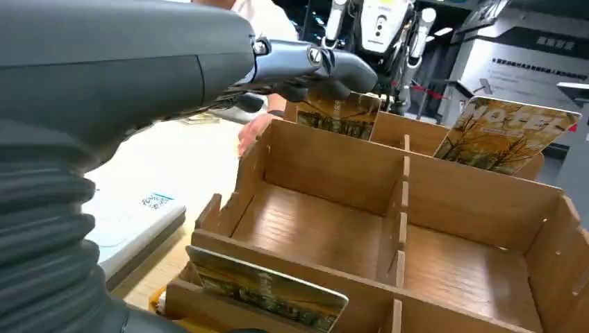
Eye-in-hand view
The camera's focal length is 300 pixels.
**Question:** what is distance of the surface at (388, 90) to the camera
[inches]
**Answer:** approximately 83.0 inches

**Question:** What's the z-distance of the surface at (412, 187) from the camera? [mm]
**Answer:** approximately 205 millimetres

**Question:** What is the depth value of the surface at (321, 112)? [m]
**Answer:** approximately 0.202 metres

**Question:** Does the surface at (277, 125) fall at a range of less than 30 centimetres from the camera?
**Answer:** yep

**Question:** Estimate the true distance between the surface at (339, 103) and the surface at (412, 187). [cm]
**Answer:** approximately 7.7 centimetres

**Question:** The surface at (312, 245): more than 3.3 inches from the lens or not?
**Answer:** yep

